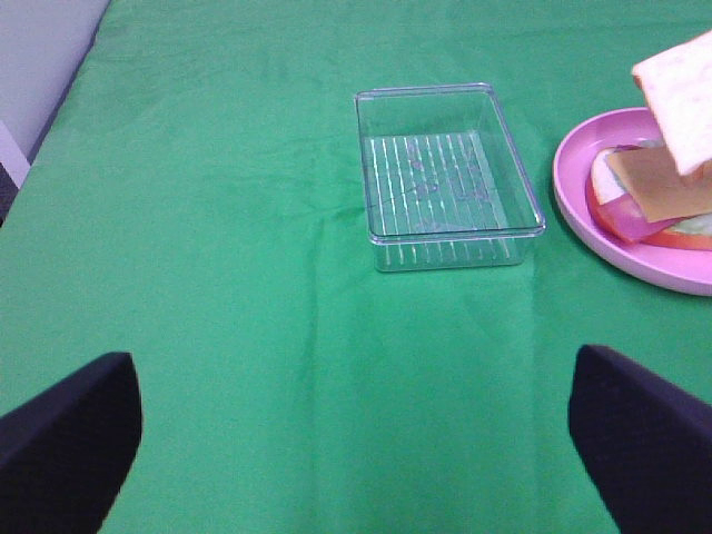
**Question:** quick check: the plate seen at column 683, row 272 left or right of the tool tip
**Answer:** Right

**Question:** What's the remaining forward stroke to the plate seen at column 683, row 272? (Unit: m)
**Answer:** 0.294 meters

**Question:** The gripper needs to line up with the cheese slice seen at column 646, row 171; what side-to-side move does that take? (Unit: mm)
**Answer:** 257 millimeters to the right

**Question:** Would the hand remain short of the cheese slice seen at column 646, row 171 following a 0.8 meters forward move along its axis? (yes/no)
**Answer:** No

